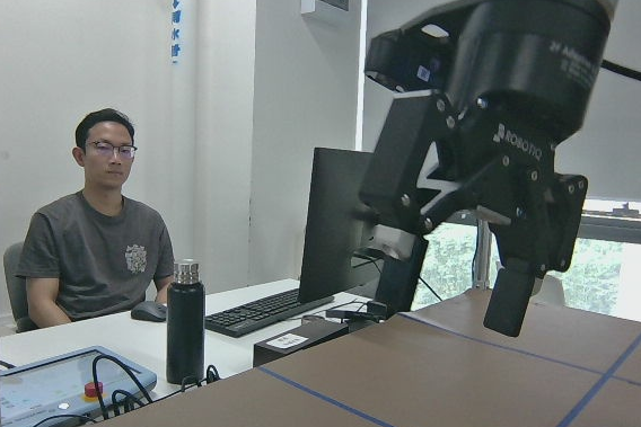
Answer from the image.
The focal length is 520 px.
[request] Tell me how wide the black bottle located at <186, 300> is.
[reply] Looks like 6.6 cm.
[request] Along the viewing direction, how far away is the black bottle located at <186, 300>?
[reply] I'd say 95.8 cm.
